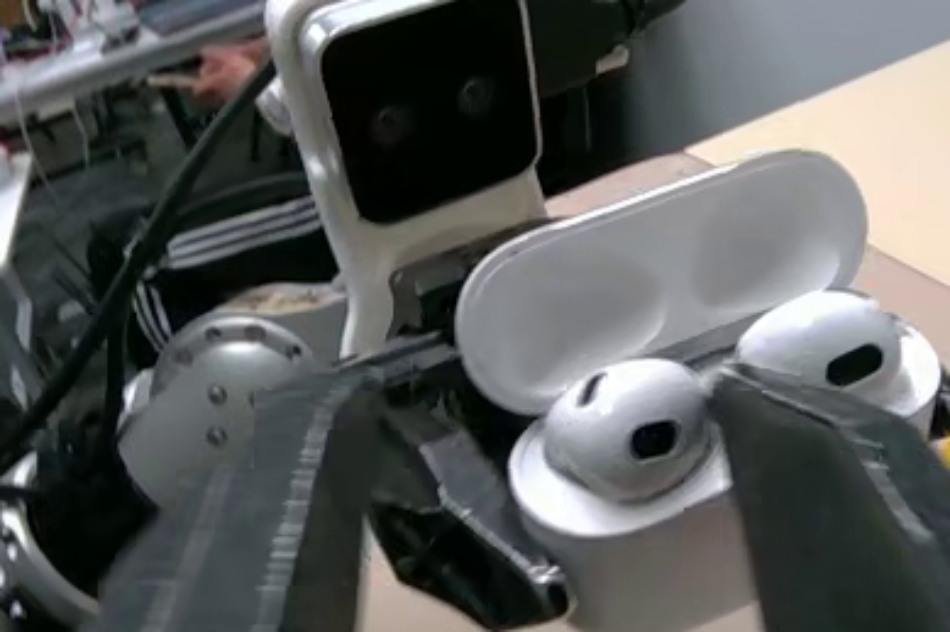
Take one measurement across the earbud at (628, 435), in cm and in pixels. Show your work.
Actual size ≈ 1.8 cm
Edges: (628, 362), (628, 501)
Size in the image = 501 − 362 = 139 px
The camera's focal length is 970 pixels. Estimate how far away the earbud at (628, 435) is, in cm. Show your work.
Distance from the camera = focal length × actual size ÷ size in the image = 970 × 1.8 ÷ 139 = 12.6 cm
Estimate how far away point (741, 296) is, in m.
0.15
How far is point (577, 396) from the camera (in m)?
0.13
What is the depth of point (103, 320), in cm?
24.8
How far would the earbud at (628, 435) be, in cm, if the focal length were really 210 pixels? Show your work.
Distance from the camera = focal length × actual size ÷ size in the image = 210 × 1.8 ÷ 139 = 2.7 cm
